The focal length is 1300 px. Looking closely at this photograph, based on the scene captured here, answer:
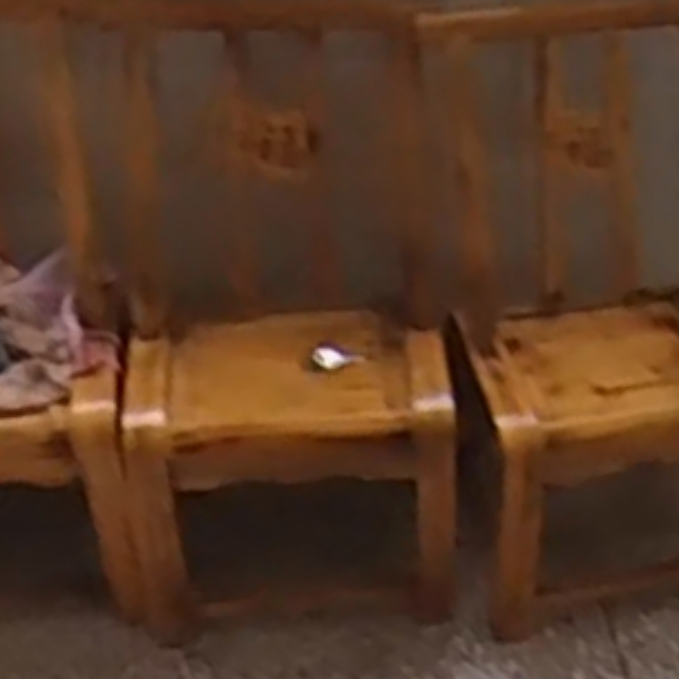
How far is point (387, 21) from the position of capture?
61.03 inches

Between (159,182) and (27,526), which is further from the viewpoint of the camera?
(27,526)

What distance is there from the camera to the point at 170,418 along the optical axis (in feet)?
5.044

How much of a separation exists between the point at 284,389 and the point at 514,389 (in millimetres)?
280

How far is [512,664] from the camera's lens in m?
1.679

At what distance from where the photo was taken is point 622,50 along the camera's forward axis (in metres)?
1.570

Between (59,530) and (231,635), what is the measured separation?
0.286m

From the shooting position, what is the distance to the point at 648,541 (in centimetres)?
195.5

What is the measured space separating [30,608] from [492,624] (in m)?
0.615

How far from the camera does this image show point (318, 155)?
164.2 centimetres

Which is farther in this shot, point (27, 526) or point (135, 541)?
point (27, 526)

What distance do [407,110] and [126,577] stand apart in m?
0.678

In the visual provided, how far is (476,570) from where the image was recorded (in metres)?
1.725

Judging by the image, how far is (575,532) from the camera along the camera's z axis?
2.002 metres

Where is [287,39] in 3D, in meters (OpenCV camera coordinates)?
(-0.059, -0.357, 1.591)

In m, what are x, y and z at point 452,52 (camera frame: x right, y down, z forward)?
(0.135, -0.339, 1.553)

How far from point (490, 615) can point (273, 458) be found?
387 mm

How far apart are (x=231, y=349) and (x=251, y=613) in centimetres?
34.4

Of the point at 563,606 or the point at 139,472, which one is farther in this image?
the point at 563,606

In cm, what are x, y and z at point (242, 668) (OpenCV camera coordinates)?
(-12.4, 42.6, 169.3)

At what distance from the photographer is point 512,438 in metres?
1.558
